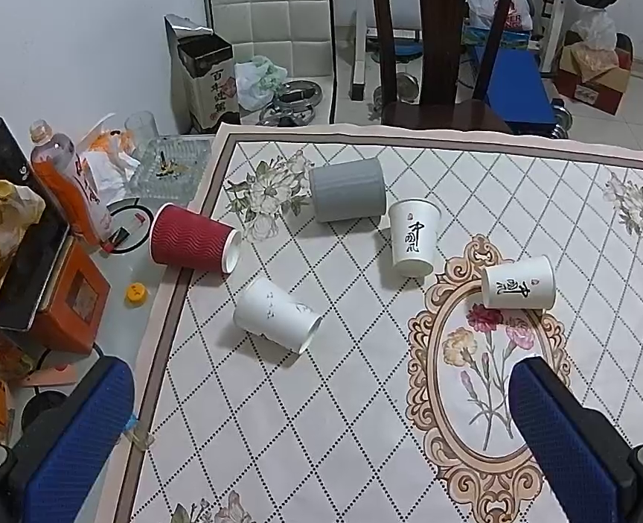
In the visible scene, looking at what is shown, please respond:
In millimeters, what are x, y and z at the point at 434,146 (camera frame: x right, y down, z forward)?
(201, -200, 769)

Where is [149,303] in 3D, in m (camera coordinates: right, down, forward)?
(-0.244, 0.063, 0.619)

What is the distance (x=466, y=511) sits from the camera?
0.43 meters

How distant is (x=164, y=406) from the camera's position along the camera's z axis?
52.7 centimetres

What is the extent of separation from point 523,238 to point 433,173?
186 mm

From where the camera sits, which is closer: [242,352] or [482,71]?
[242,352]

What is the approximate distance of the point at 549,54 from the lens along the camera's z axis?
2.00m

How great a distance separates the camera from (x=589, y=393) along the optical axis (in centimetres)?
49.8

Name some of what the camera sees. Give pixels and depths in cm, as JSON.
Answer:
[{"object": "table", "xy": [203, 391], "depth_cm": 53.8}]

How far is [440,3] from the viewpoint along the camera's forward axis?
1.14 m

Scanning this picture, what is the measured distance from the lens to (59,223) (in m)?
0.55

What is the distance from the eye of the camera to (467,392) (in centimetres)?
52.0

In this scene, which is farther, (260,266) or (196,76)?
(196,76)

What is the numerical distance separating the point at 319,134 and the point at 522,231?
392mm

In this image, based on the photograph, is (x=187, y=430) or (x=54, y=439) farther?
(x=187, y=430)

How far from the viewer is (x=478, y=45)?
1859mm

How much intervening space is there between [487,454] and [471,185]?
426 mm

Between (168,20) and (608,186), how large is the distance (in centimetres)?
113.7
